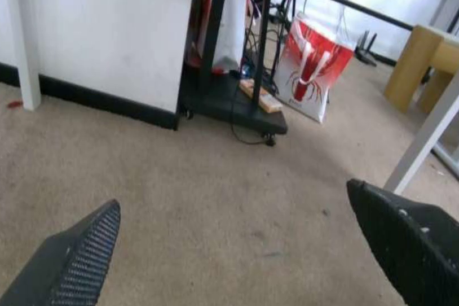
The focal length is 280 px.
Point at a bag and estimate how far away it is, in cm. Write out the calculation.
Location: (314, 59)
Edge pixels: (281, 54), (335, 79)
Span in the image = √((335 − 281)² + (79 − 54)²) = 60 px
True span ≈ 25.6 cm
Depth = focal length × true span ÷ span in the image = 280 × 25.6 ÷ 60 = 119.5 cm
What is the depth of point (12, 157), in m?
0.671
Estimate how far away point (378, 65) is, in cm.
269.8
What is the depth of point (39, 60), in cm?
82.2
